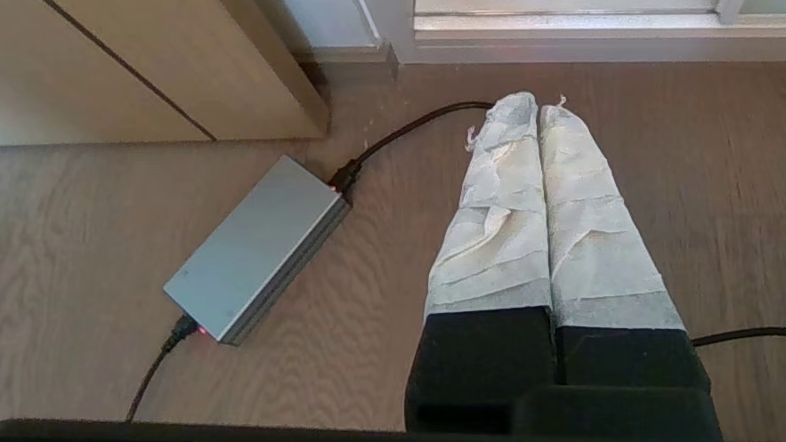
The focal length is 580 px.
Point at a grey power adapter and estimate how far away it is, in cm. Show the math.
Position in the image: (232, 277)
Endpoints: (196, 321), (320, 180)
Size in the image = √((320 - 196)² + (321 - 180)²) = 188 px
Real size ≈ 20.6 cm
Depth = focal length · real size / size in the image = 580 · 20.6 / 188 = 63.6 cm
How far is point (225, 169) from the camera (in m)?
0.791
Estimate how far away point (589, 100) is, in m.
0.790
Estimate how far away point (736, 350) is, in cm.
64.6
